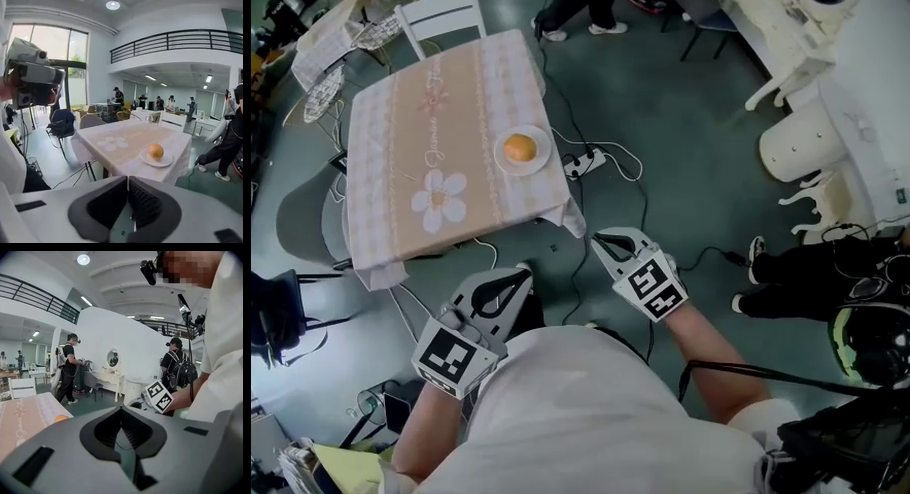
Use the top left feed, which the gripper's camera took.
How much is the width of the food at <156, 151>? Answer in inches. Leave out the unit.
2.9

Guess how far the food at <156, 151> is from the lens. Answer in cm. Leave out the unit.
37.9

